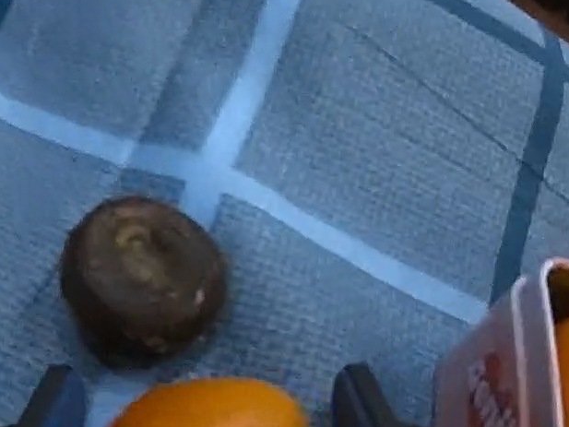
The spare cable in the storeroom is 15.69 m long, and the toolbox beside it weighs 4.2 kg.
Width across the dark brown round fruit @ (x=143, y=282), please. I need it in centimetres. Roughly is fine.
approximately 4 cm
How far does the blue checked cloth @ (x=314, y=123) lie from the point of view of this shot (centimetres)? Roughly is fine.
approximately 18 cm
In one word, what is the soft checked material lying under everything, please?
Cloth
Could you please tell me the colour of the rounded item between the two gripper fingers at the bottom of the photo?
Bright orange
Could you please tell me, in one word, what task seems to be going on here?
Picking
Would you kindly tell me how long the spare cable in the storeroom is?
The spare cable in the storeroom is 15.69 m long.
